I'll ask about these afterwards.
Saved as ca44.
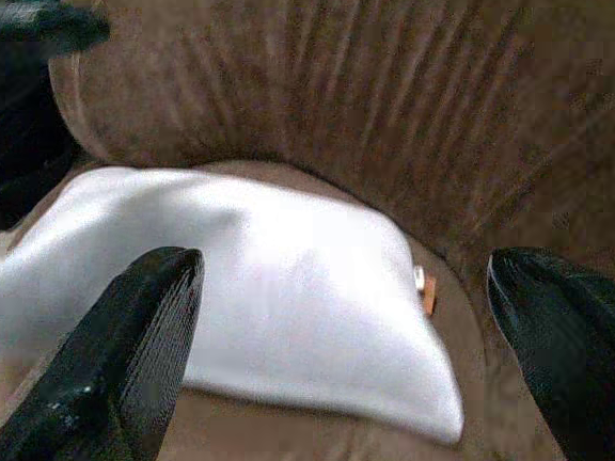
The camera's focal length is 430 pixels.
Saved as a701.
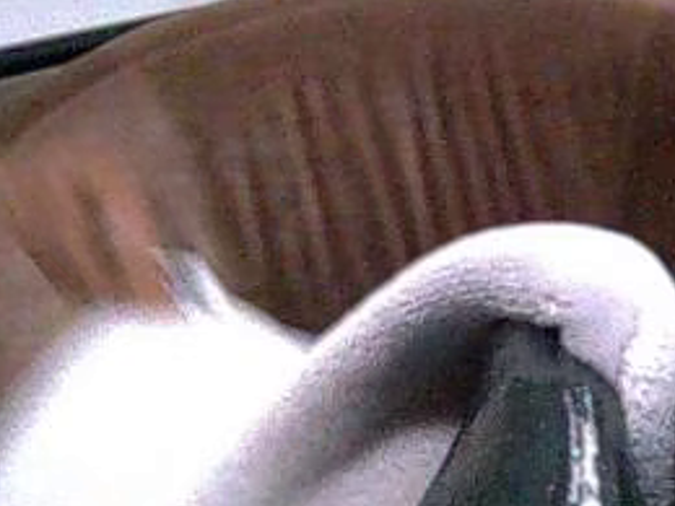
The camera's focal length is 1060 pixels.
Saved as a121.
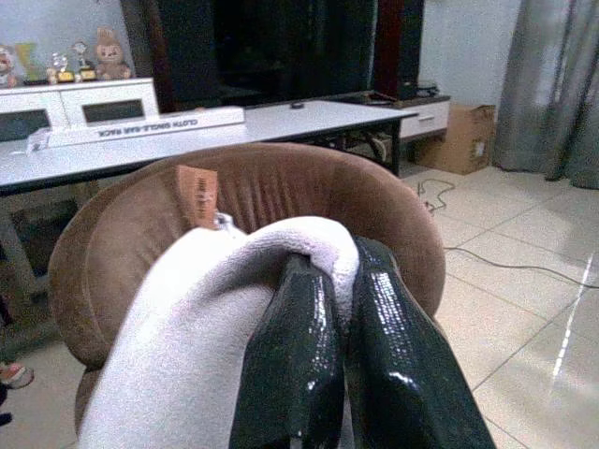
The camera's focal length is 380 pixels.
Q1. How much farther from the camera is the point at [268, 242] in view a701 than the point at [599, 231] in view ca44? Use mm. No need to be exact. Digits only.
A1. 572

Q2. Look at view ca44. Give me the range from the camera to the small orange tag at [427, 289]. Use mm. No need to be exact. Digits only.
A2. 533

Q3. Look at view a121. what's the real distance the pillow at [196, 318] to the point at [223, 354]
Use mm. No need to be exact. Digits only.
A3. 11

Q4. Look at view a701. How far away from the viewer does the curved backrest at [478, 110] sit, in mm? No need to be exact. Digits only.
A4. 938

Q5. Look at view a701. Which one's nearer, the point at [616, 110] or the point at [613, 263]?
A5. point at [613, 263]

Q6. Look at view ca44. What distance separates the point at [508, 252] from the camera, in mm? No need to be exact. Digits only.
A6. 97

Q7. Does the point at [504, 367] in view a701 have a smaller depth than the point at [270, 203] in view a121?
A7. Yes.

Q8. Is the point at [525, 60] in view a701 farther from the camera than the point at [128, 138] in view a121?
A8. No.

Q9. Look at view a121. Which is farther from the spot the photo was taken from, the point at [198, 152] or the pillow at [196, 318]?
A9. point at [198, 152]

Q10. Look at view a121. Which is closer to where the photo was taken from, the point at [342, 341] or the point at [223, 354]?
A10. point at [342, 341]

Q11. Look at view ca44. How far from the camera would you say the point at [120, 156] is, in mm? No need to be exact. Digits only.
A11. 627

